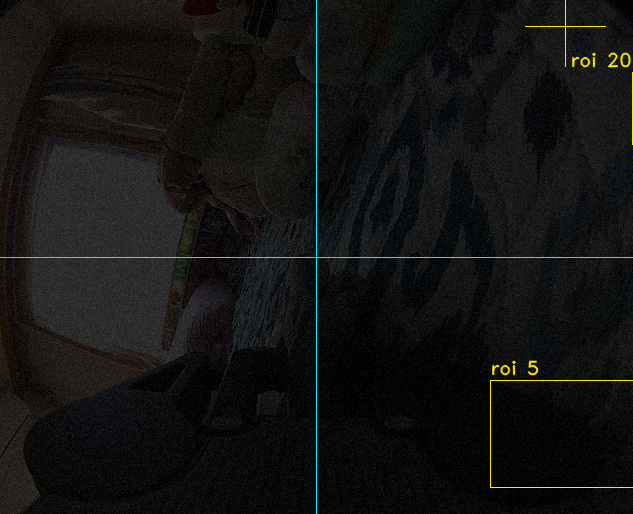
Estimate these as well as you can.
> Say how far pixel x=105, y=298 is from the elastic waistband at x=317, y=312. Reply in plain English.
In the real scene, pixel x=105, y=298 and the elastic waistband at x=317, y=312 are separated by 216 centimeters, point to point.
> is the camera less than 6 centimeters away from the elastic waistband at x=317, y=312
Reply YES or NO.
NO
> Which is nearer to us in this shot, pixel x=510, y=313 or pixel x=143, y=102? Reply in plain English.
Checking pixel x=510, y=313 against pixel x=143, y=102, the one with less depth is pixel x=510, y=313.
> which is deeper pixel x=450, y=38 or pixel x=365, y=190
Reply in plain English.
Between pixel x=450, y=38 and pixel x=365, y=190, the one lying at greater depth is pixel x=365, y=190.
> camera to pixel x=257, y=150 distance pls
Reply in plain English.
In camera coordinates, pixel x=257, y=150 has a depth of 70 centimeters.
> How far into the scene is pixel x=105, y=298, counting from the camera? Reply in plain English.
The estimated depth of pixel x=105, y=298 from the camera is 170 centimeters.
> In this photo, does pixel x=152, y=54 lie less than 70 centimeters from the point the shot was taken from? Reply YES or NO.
NO
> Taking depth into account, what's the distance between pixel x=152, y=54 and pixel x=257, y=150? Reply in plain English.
As the crow flies, pixel x=152, y=54 to pixel x=257, y=150 is 148 centimeters.
